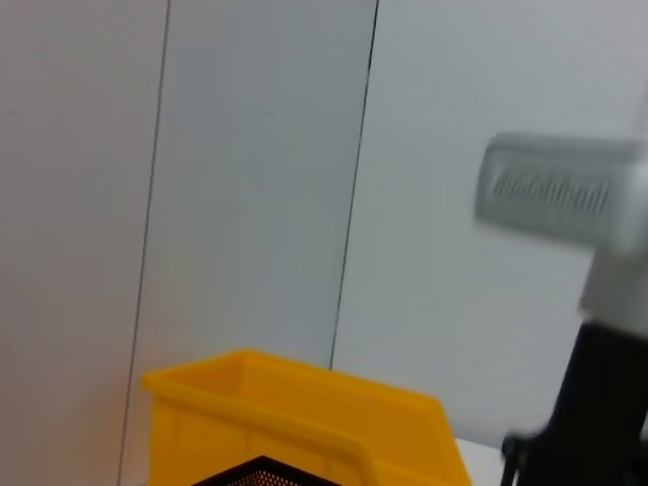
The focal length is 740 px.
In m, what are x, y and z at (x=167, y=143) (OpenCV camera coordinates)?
(-0.126, -0.080, 0.594)

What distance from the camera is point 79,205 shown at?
517mm

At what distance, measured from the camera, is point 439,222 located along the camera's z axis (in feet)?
3.04

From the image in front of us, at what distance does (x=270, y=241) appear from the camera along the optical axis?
778 millimetres

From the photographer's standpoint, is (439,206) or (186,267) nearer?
(186,267)

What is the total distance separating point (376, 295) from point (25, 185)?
561 mm

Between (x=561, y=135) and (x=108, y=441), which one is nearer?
(x=108, y=441)

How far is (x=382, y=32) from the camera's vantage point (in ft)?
3.10

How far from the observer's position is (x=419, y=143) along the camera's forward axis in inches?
36.73

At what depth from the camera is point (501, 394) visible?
0.91 metres

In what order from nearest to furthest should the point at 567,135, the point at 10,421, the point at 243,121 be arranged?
the point at 10,421 → the point at 243,121 → the point at 567,135

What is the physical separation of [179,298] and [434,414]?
0.770ft

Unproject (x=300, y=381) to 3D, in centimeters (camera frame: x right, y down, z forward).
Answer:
(-2.0, 11.8, 63.4)

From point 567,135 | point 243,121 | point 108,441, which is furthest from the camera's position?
point 567,135

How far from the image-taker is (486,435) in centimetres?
91.2

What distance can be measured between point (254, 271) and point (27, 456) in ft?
0.99

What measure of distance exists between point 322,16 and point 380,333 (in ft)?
1.31

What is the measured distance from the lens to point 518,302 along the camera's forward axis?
0.90m

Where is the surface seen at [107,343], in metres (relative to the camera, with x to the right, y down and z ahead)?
(-0.166, 0.077, 0.567)

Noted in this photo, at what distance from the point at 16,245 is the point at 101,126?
10.6cm

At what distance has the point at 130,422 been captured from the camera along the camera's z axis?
61.0 centimetres

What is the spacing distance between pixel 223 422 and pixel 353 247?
0.48 m

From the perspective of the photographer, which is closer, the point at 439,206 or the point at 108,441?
the point at 108,441
